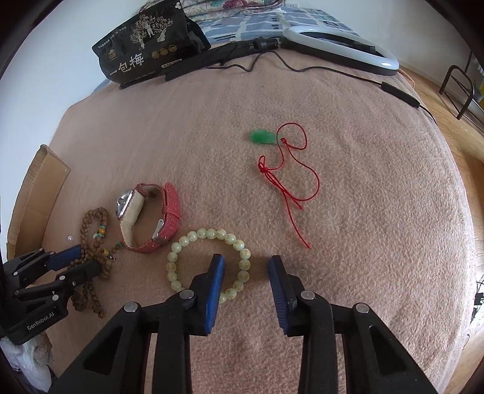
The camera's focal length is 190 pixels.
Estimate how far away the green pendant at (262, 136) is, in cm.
16.9
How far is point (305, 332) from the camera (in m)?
0.06
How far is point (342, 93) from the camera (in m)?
0.17
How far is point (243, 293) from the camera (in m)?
0.12
